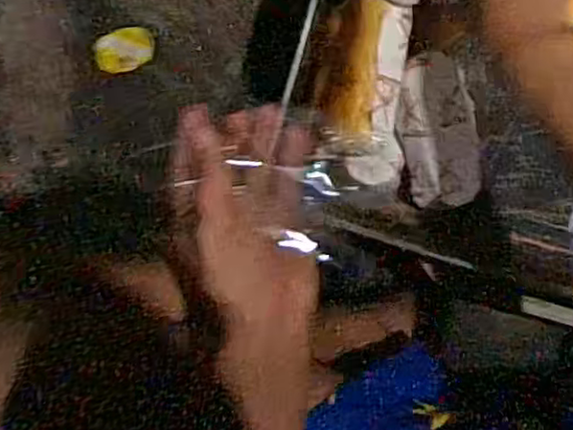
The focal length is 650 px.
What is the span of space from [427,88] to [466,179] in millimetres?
91

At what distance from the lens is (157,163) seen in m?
0.463

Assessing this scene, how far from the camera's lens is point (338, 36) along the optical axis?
1.876ft

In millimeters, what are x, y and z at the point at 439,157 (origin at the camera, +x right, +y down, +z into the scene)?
(133, -50, 550)

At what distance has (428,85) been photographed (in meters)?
0.535

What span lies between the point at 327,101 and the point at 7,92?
26.6cm

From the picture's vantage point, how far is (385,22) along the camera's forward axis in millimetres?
516

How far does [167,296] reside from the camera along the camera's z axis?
18.46 inches

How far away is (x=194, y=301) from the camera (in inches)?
19.13

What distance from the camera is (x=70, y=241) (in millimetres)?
418

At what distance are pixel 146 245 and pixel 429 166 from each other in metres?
0.237

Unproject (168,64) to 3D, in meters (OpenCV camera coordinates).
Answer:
(-0.078, -0.106, 0.471)

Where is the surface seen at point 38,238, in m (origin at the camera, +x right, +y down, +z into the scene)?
(-0.129, 0.010, 0.401)

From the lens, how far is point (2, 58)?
14.93 inches

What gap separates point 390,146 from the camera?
0.593 m
